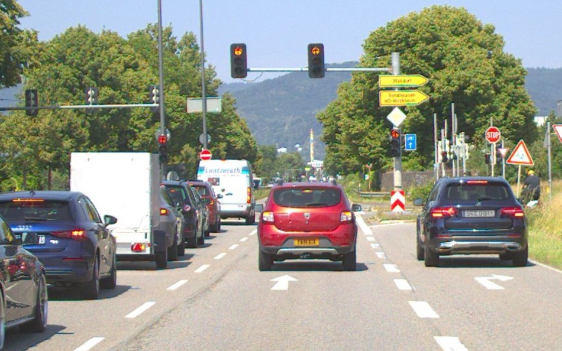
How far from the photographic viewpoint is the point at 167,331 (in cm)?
2100

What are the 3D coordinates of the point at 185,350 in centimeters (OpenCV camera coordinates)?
(-88, 161, 1868)

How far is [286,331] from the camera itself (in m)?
20.4

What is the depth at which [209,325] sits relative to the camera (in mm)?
21942

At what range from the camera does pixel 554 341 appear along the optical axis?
19323 mm

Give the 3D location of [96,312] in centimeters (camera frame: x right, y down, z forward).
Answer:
(-219, 161, 2407)

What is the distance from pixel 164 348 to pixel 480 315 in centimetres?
561

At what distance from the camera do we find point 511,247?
3542cm

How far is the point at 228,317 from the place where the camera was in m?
23.3

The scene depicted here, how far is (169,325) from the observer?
2192cm

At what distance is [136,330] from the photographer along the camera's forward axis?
21.0 meters

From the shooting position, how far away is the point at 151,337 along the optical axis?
2007cm

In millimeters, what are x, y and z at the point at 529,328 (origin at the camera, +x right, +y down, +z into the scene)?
(2608, 1598, 21213)
